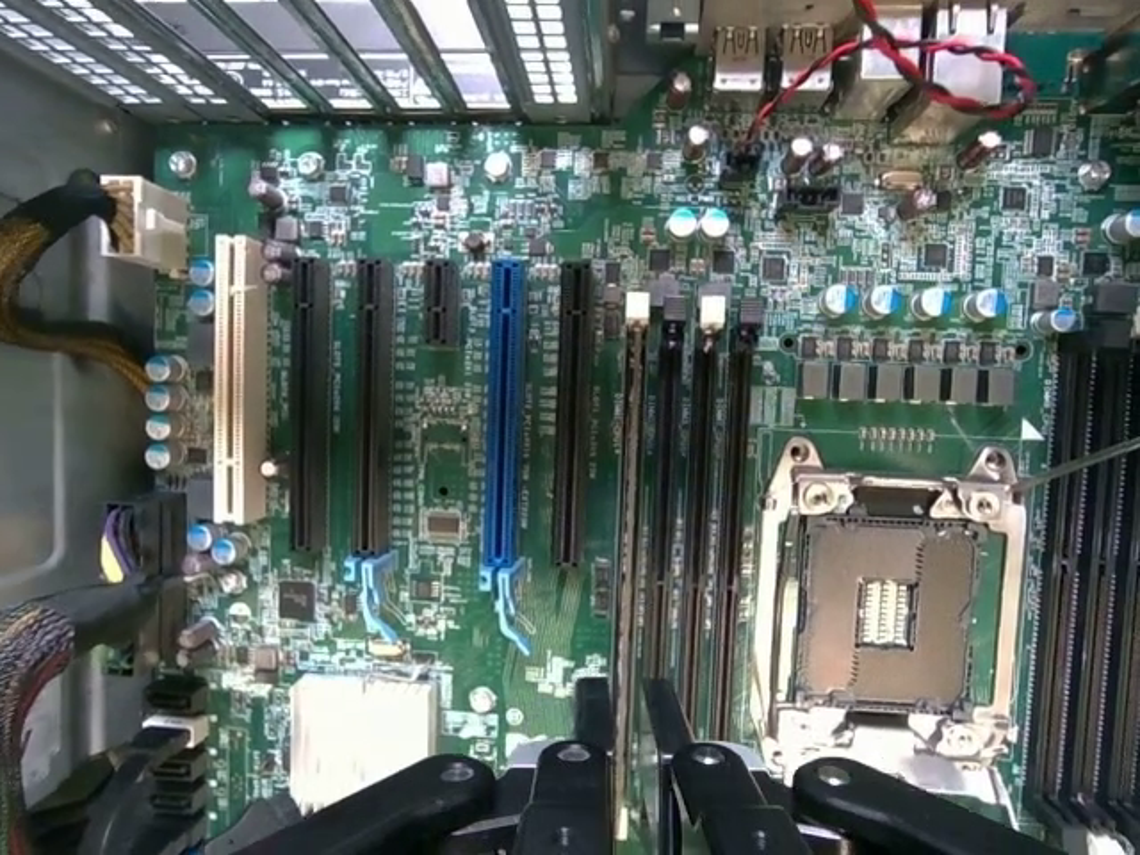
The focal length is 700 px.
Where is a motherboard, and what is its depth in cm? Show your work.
Location: (531, 410)
Edges: (148, 451), (1053, 431)
Size in the image = sqrt((1053 - 148)^2 + (451 - 431)^2) = 905 px
Actual size: about 27.3 cm
Distance from the camera = focal length * actual size / size in the image = 700 * 27.3 / 905 = 21.1 cm
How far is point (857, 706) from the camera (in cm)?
21.0
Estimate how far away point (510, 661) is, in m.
0.22
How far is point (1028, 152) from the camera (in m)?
0.20
